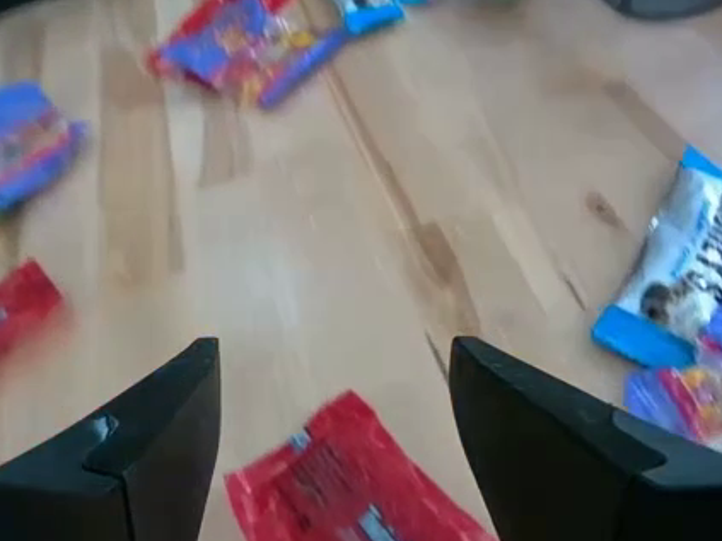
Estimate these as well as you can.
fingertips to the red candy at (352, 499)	84 mm
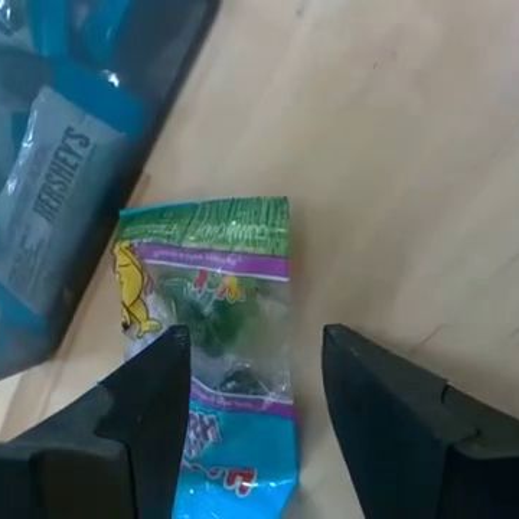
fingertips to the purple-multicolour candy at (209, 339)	14 mm
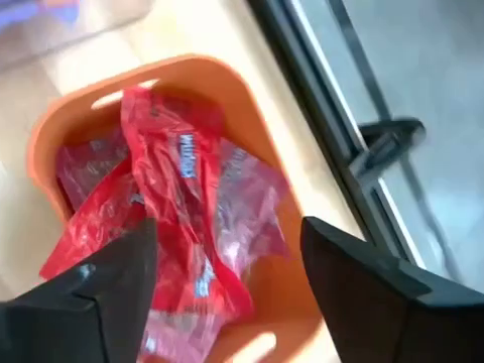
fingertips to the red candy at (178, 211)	50 mm
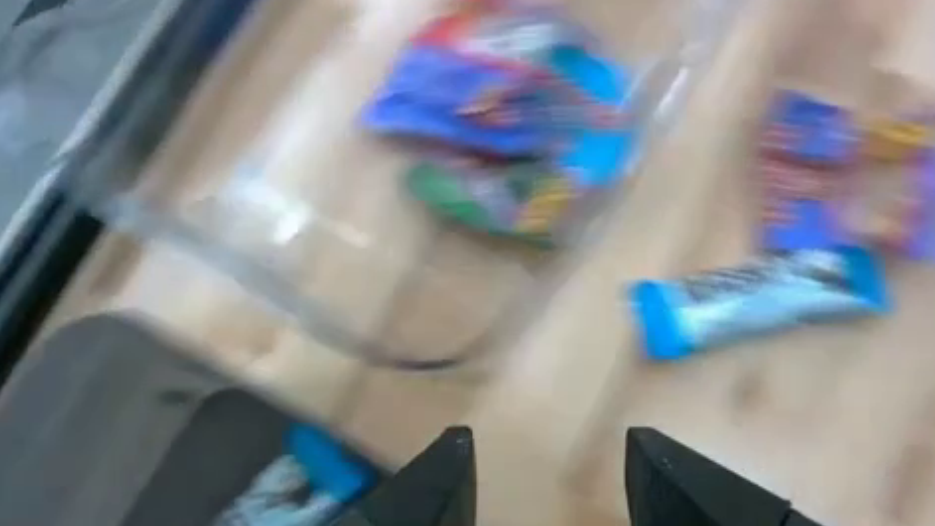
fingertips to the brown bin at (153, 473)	215 mm
